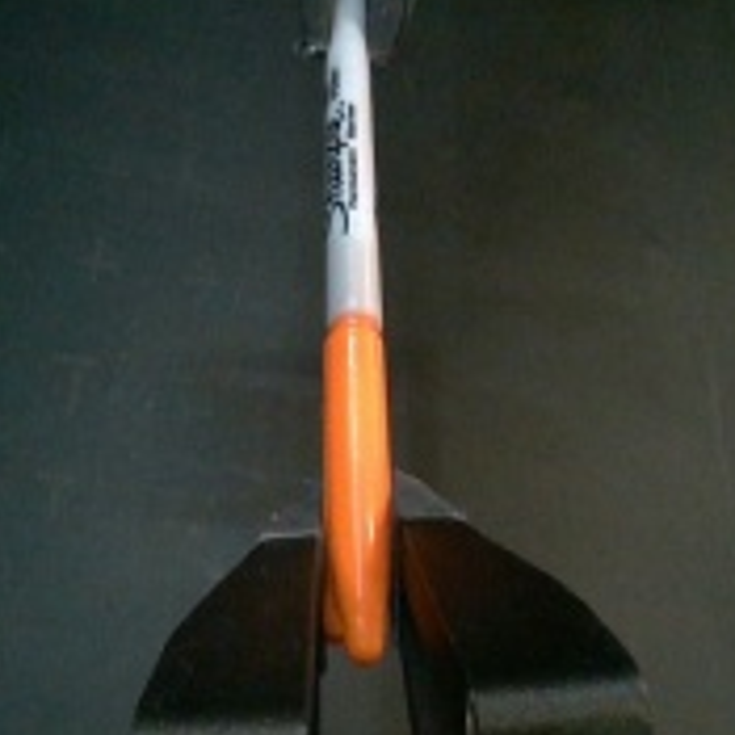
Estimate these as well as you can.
checking depth order, the surface at (119, 438) or the surface at (312, 140) nearer the camera? Answer in a sentence. Answer: The nearer to the camera, of the surface at (119, 438) and the surface at (312, 140), is the surface at (119, 438).
Can you tell how far the surface at (615, 468) is from the camera? Answer in a sentence. Answer: From the lens, the surface at (615, 468) is about 31.4 cm away.
Depth check: which is nearer the camera, the surface at (573, 447) or the surface at (569, 195)? Answer in a sentence. Answer: In this photo, of the surface at (573, 447) and the surface at (569, 195), the one closer to the camera is the surface at (573, 447).
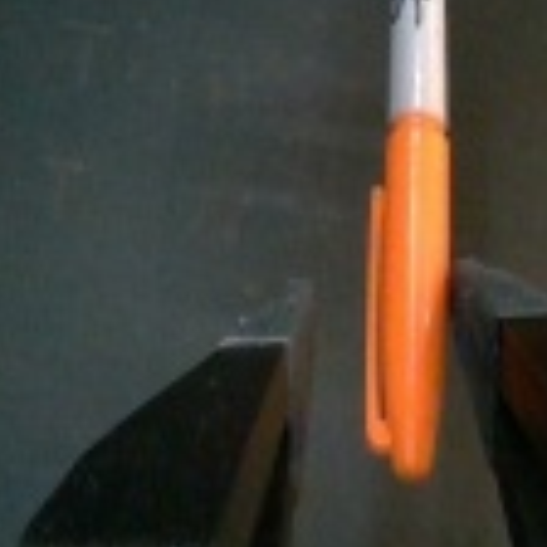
Can you tell how far the surface at (315, 119) is from the camera? Answer in a sentence. Answer: From the lens, the surface at (315, 119) is about 28.8 cm away.
